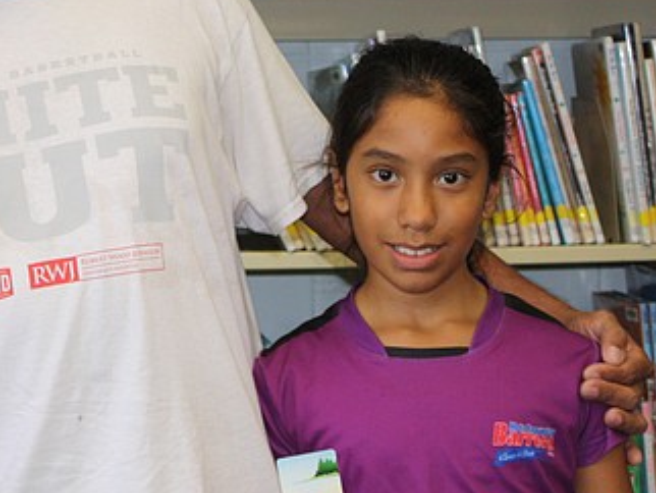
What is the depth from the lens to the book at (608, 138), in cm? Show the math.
Edges: (600, 35), (617, 242)
Physical size across the line of sight ≈ 38.8 cm
Size in pixels = sqrt((617 - 600)^2 + (242 - 35)^2) = 208 px
Focal length ≈ 1460 px
Distance from the camera = focal length * physical size / size in pixels = 1460 * 38.8 / 208 = 272.3 cm
